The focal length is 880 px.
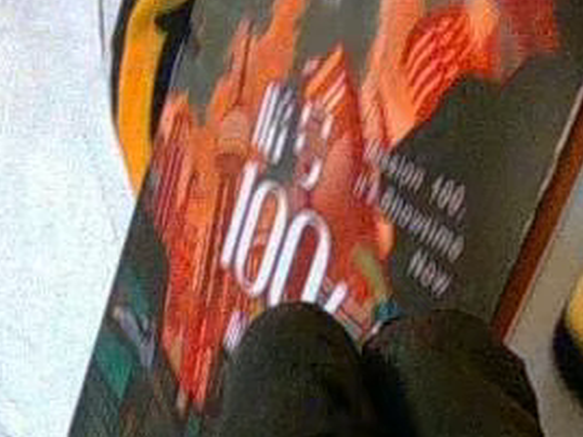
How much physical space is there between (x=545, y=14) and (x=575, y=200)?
24 millimetres

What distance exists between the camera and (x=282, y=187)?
0.169 meters

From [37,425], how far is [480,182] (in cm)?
25.7

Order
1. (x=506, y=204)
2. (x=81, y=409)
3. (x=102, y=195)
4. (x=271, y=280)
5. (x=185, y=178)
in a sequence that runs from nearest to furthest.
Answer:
(x=506, y=204) < (x=271, y=280) < (x=185, y=178) < (x=81, y=409) < (x=102, y=195)

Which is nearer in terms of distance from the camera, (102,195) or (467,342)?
(467,342)

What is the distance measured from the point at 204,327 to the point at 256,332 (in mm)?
109

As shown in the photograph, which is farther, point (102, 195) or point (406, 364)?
point (102, 195)

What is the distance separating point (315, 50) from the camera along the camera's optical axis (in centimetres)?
16.3

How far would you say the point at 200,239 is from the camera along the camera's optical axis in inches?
7.85

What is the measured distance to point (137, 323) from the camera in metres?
0.224

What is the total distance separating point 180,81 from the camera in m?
0.216

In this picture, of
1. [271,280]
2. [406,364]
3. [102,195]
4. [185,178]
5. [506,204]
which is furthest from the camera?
[102,195]

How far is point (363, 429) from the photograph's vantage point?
0.236ft

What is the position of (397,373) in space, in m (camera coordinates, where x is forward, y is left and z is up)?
(0.080, -0.010, -0.014)

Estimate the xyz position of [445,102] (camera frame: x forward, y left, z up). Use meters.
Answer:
(0.129, -0.022, 0.017)

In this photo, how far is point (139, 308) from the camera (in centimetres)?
22.3

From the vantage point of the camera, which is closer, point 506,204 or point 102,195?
point 506,204

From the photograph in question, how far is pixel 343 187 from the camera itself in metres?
0.150

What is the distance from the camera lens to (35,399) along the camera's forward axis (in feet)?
1.101

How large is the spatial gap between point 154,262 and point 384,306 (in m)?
0.094

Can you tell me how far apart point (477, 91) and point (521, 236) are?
22 millimetres

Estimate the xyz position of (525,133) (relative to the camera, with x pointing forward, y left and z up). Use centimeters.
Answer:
(11.5, -3.0, 1.1)

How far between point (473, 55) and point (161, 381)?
4.65 inches
